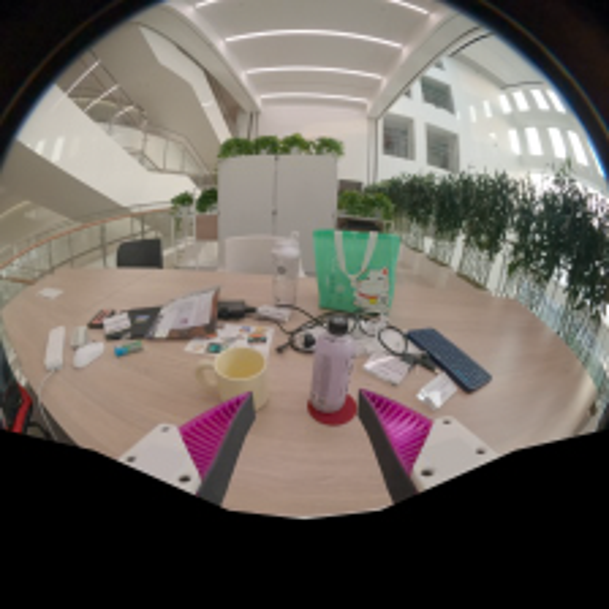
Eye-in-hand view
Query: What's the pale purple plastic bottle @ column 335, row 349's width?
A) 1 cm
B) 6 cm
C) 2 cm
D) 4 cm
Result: B) 6 cm
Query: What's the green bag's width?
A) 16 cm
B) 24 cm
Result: B) 24 cm
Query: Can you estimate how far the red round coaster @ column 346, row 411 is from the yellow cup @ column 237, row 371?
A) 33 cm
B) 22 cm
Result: B) 22 cm
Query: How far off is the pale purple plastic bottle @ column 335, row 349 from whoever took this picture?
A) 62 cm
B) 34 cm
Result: B) 34 cm
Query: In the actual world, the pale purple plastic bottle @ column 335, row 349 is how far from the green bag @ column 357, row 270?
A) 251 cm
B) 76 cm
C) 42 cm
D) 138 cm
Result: C) 42 cm
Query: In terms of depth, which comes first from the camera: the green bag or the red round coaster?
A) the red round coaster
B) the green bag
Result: A) the red round coaster
